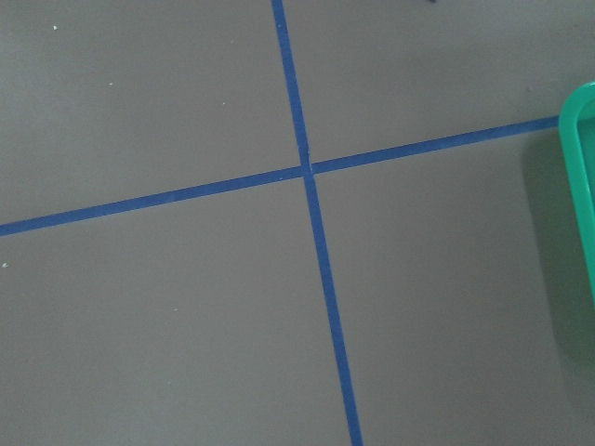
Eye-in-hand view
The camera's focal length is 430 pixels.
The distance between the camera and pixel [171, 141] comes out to thirty-nine centimetres.
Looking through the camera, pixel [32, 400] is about thirty-nine centimetres away.
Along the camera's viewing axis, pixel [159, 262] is thirty-nine centimetres out.
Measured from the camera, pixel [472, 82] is thirty-eight centimetres away.
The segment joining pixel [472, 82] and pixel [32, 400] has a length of forty-nine centimetres.
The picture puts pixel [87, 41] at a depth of thirty-nine centimetres.
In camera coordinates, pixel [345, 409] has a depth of thirty-eight centimetres.
